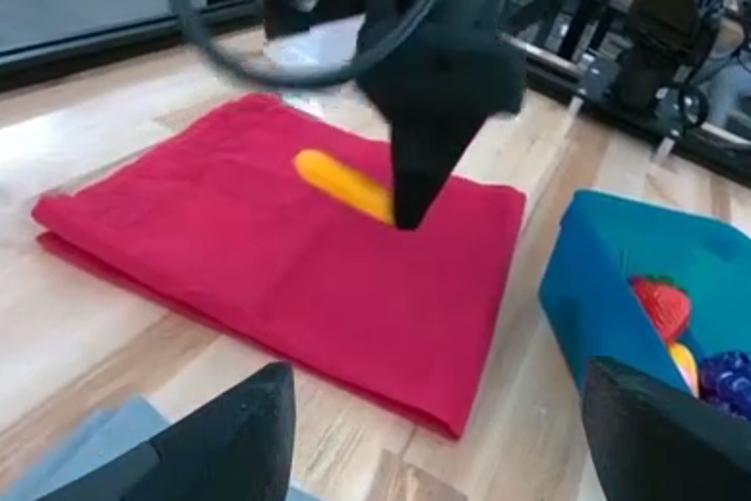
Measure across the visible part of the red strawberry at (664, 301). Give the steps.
Real size ~ 3.5 cm
Edges: (651, 279), (683, 332)
Apparent size = sqrt((683 - 651)**2 + (332 - 279)**2) = 62 px
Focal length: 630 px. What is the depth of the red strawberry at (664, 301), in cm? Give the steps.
Depth = focal length * real size / apparent size = 630 * 3.5 / 62 = 35.6 cm
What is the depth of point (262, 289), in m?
0.32
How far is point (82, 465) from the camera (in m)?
0.23
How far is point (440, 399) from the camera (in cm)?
29.7
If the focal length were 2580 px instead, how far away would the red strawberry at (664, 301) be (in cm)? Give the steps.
Depth = focal length * real size / apparent size = 2580 * 3.5 / 62 = 145.6 cm
